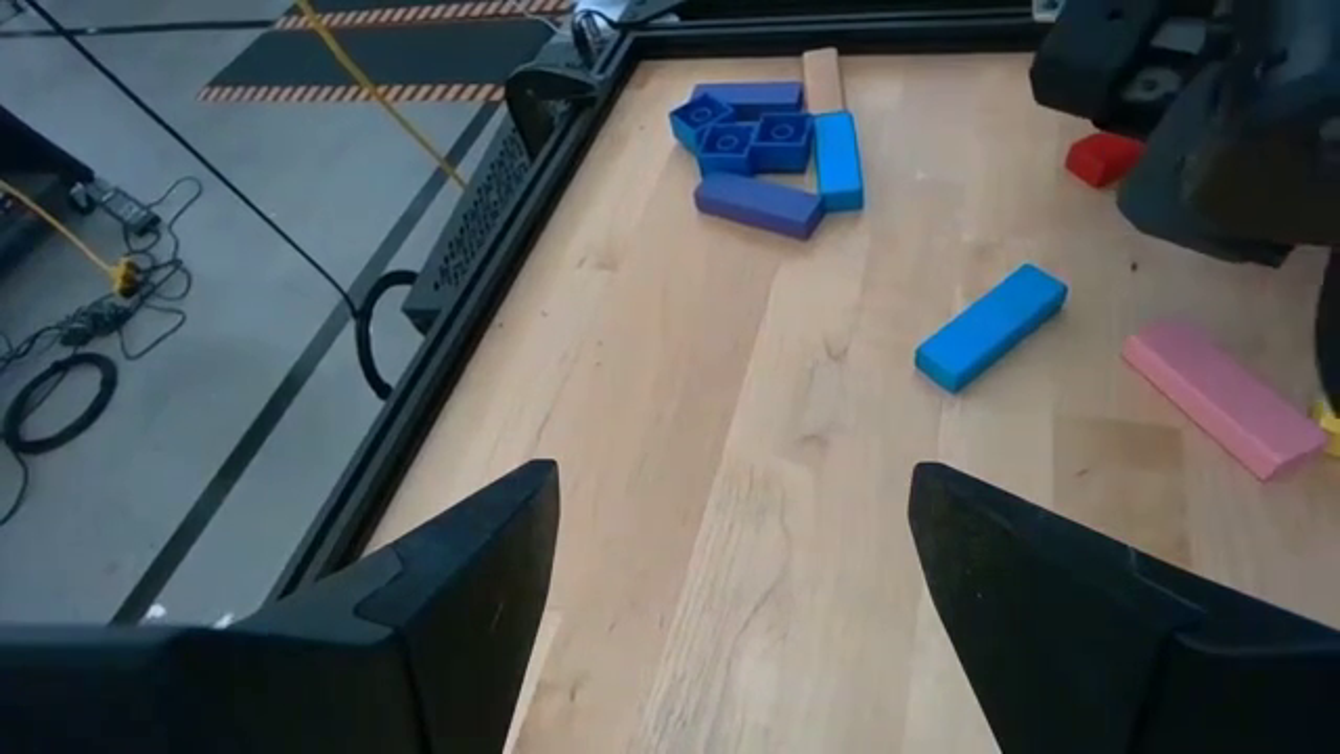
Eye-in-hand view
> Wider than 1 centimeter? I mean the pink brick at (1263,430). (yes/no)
Yes
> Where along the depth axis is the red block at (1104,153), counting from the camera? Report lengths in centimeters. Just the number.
36
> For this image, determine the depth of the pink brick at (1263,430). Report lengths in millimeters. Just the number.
262
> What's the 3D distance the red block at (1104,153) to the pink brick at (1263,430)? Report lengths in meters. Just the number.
0.17
